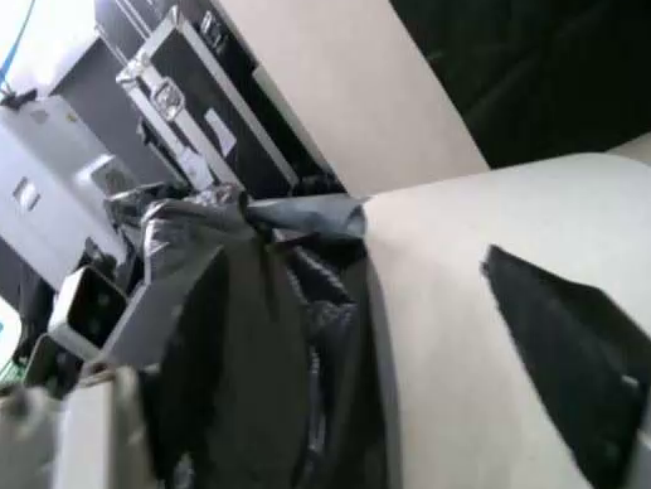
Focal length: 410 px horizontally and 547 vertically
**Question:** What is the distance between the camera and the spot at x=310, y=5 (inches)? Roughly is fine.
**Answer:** 25 in.

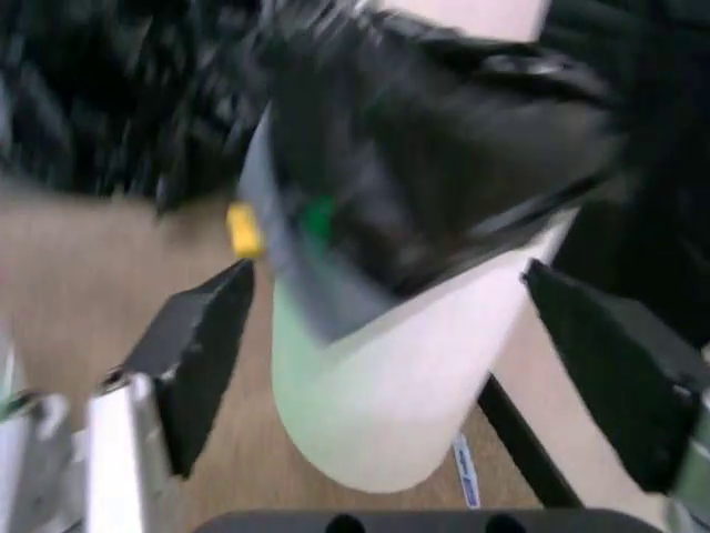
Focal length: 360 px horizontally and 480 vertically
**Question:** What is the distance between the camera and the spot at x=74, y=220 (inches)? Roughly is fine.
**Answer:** 27 in.

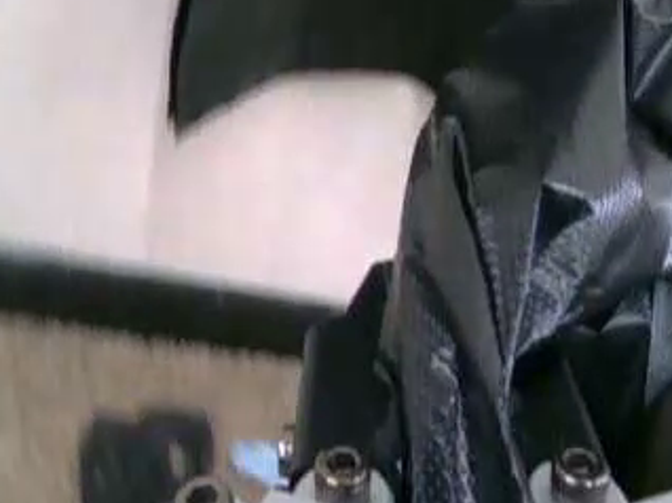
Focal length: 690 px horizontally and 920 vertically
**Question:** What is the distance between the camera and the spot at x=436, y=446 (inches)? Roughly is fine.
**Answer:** 4 in.

